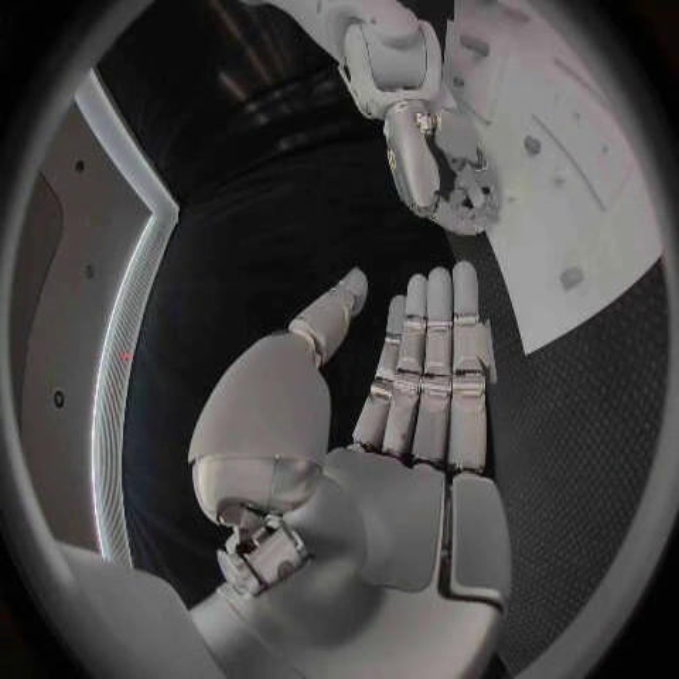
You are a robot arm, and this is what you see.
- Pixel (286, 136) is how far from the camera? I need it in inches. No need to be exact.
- 40 in.
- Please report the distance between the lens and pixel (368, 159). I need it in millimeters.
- 1006 mm.
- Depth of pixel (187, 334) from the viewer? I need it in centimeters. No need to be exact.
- 77 cm.
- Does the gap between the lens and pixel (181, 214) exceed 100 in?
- No.
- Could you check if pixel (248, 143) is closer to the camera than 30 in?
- No.
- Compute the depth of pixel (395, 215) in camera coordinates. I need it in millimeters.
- 796 mm.
